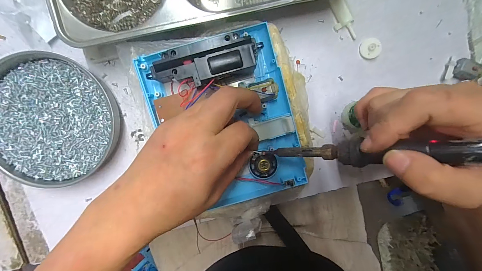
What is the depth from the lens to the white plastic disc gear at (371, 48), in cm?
25.1
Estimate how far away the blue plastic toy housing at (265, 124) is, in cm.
20.8
